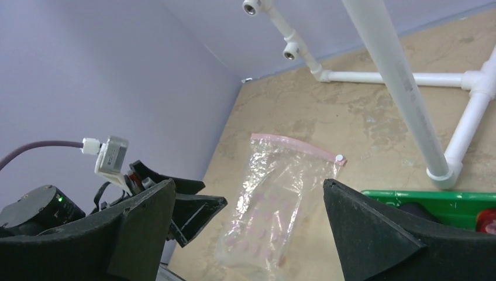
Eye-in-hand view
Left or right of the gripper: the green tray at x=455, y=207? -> Right
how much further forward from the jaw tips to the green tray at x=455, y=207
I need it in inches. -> Approximately 3.7 inches
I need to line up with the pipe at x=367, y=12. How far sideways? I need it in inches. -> Right: 3.6 inches
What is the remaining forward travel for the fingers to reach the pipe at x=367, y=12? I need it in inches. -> Approximately 5.0 inches
